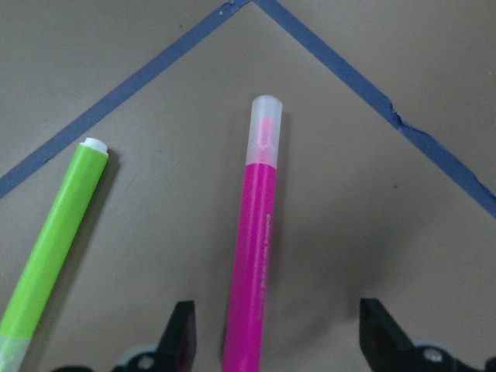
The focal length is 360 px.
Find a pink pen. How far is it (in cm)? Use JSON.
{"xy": [249, 284], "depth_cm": 15.6}
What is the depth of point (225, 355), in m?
0.15
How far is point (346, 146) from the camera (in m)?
0.18
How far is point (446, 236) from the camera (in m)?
0.17
